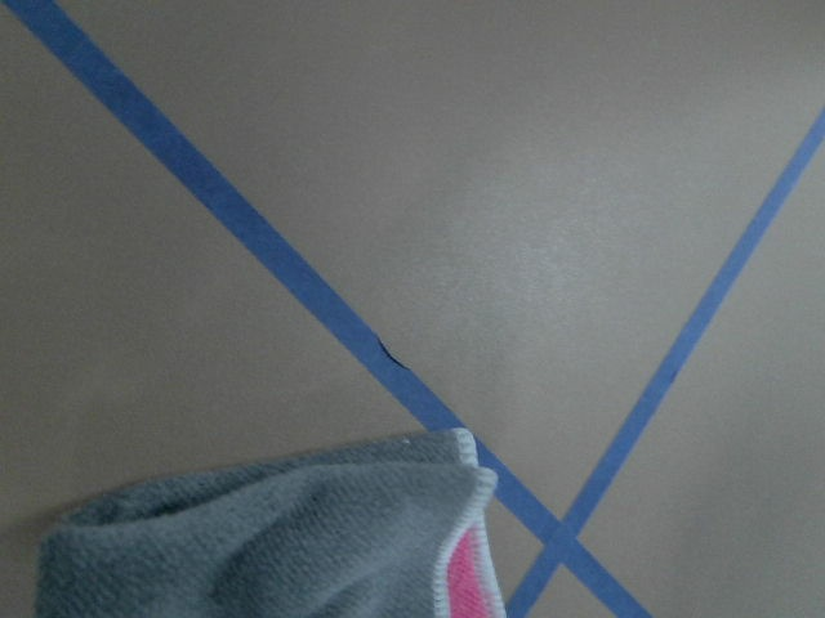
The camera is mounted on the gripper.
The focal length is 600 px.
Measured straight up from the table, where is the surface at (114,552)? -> roughly 1.7 cm
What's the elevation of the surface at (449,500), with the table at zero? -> roughly 2.2 cm
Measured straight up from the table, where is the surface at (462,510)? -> roughly 2.1 cm
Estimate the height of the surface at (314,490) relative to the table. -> roughly 1.9 cm
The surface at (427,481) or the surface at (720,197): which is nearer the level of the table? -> the surface at (720,197)
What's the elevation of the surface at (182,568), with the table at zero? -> roughly 1.8 cm
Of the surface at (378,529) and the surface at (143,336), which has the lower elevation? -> the surface at (143,336)
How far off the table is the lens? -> roughly 17.9 cm
